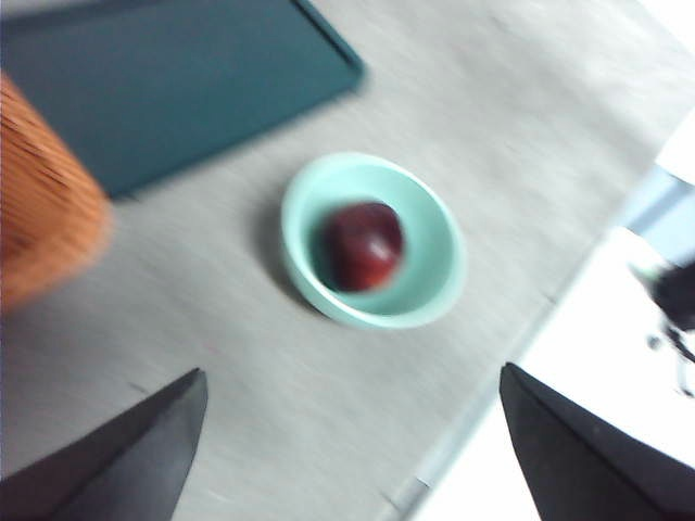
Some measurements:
[request] From the wicker basket at pixel (54, 206), which vertical direction in the image leads to the teal bowl at pixel (424, 290)? Say up or down.
[reply] down
[request] If a person nudged the wicker basket at pixel (54, 206) into line with the gripper, toward which side of the image would they nudge it?
[reply] right
[request] which way should the gripper go, right or left, to line up with the teal bowl at pixel (424, 290)?
[reply] right
